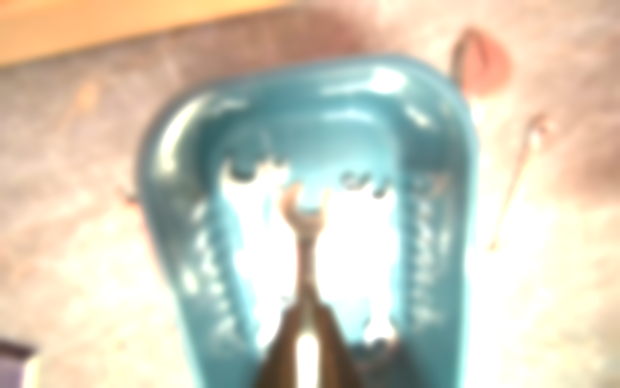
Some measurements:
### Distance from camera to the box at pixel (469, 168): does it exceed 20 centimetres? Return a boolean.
False

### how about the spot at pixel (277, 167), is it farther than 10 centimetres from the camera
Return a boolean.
True

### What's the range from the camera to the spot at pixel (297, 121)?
Around 15.6 centimetres

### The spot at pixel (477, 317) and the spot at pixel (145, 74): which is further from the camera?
The spot at pixel (477, 317)

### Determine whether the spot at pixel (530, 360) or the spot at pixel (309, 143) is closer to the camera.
The spot at pixel (309, 143)

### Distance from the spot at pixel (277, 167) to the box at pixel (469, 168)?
Around 11.6 centimetres

